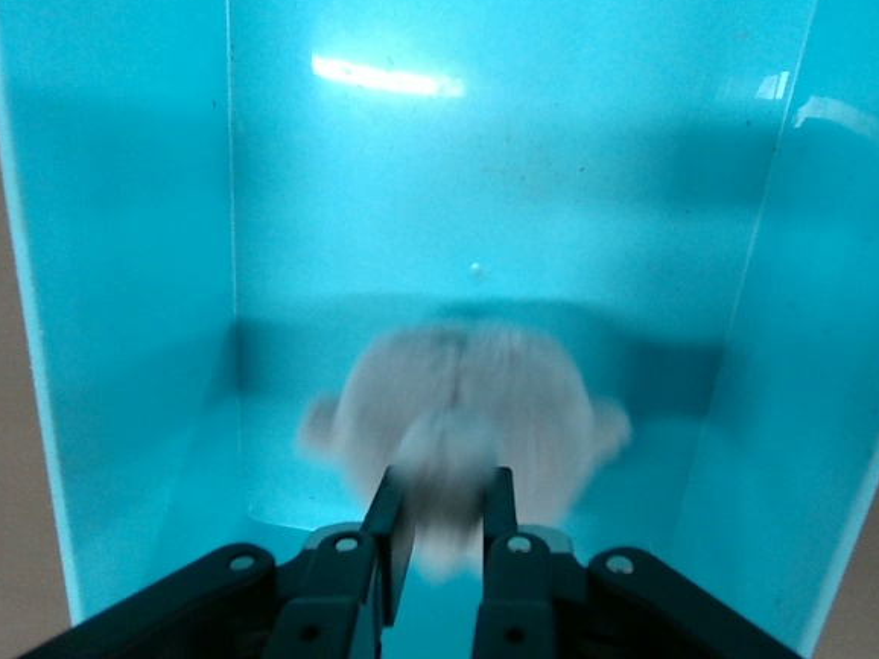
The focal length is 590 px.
Q: In the frame, which way do you look from the blue container at (672, 149) to find the pale grey fluffy plush: down or up?
A: Down.
Q: Which way along the left-right axis of the frame is the blue container at (672, 149) from the hand?
A: Right.
Q: Could you check if the pale grey fluffy plush is to the left or right of the blue container at (672, 149) in this image?
A: Left.
